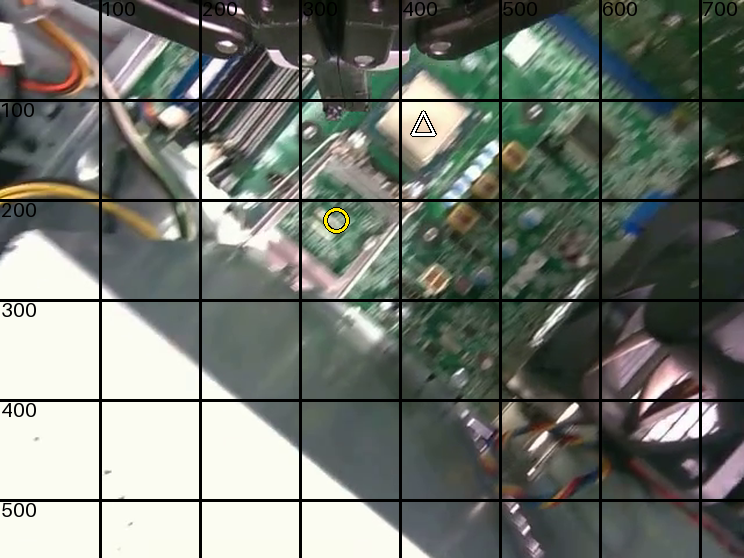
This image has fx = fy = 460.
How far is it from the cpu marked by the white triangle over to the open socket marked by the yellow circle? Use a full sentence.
The vector from the cpu marked by the white triangle to the open socket marked by the yellow circle has a length of 6.0 cm.

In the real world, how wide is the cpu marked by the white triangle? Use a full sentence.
From the image, the width of the cpu marked by the white triangle is estimated at 3.8 cm.

